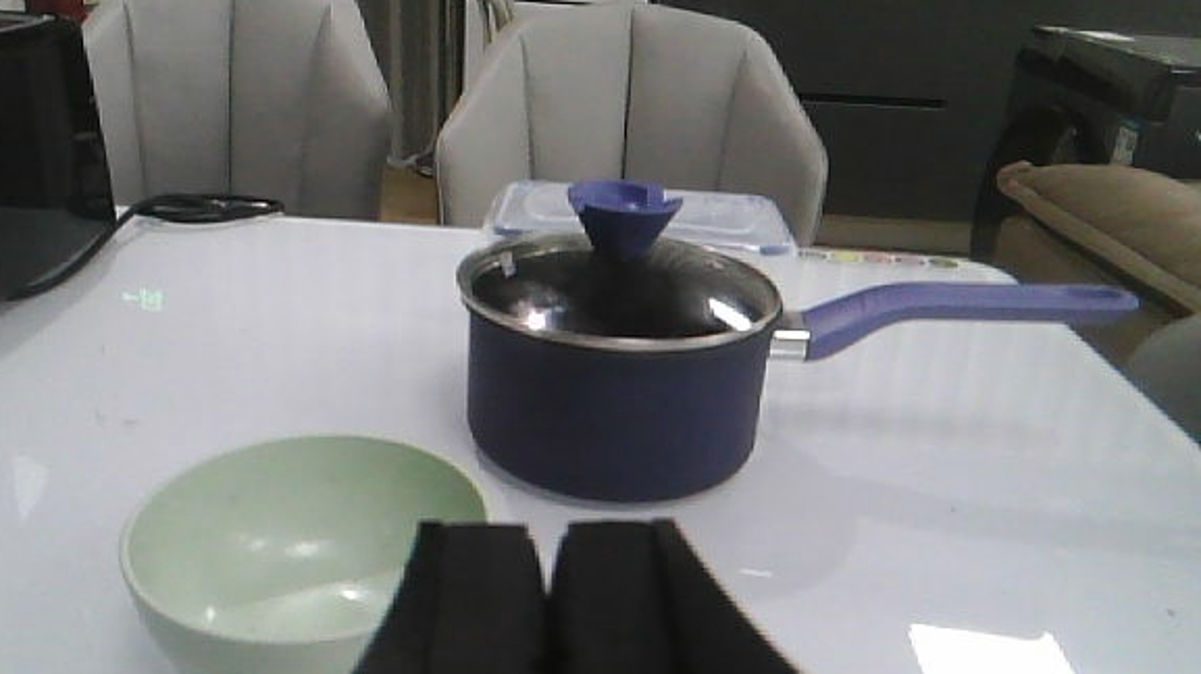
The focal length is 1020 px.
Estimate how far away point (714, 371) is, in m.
0.49
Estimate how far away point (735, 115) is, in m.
1.33
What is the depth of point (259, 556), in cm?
44.6
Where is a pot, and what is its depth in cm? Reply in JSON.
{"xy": [621, 356], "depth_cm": 46.9}
